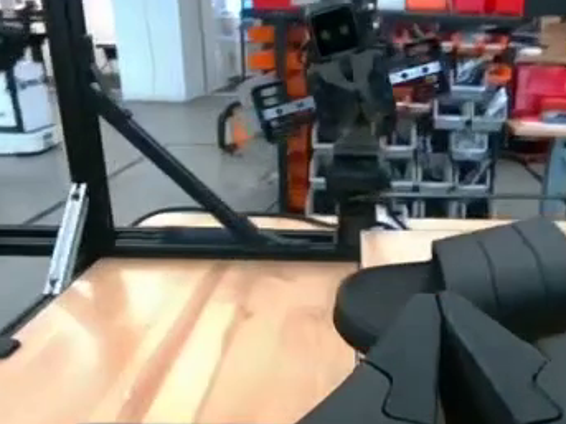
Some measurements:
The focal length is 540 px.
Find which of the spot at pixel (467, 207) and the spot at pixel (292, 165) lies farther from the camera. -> The spot at pixel (292, 165), I'd say.
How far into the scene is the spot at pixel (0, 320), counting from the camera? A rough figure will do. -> It's roughly 2.5 m from the lens.
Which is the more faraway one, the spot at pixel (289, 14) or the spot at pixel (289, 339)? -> The spot at pixel (289, 14) lies farther out.
